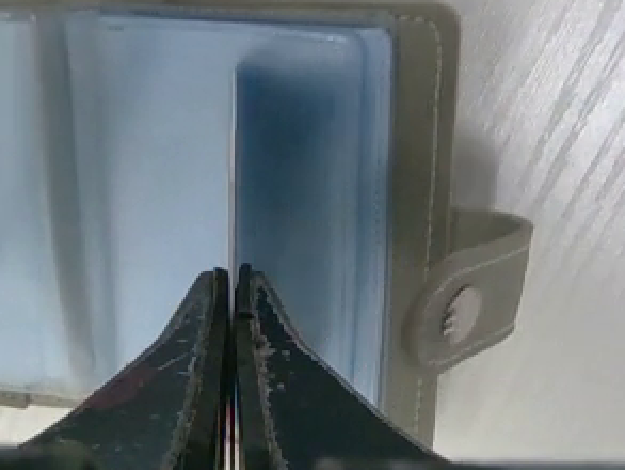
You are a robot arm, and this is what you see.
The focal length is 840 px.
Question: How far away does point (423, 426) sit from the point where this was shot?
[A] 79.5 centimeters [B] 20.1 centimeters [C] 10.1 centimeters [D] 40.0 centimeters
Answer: B

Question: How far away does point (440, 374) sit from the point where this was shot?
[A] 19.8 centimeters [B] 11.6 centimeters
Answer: A

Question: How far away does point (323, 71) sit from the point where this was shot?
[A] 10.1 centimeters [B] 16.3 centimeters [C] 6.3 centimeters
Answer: B

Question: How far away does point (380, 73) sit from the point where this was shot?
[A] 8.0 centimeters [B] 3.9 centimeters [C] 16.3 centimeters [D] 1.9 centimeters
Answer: C

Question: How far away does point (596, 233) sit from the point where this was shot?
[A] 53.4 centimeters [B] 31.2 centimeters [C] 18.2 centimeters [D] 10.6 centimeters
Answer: C

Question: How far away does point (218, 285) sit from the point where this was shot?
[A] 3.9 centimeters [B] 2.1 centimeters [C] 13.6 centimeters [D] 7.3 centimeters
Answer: C

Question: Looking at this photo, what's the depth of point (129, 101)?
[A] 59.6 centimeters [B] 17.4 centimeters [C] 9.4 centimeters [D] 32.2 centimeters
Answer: B

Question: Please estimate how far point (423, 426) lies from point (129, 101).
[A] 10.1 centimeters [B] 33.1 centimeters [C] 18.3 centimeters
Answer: A

